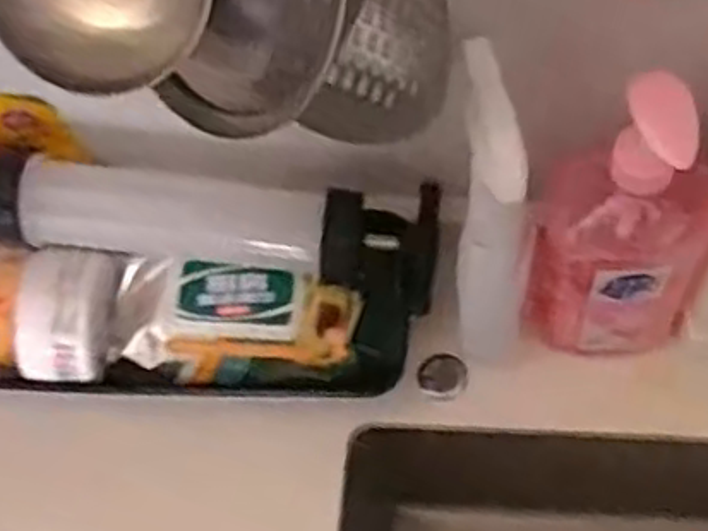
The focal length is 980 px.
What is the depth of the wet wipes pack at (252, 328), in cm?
69.2
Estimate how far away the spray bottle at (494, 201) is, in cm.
59.6
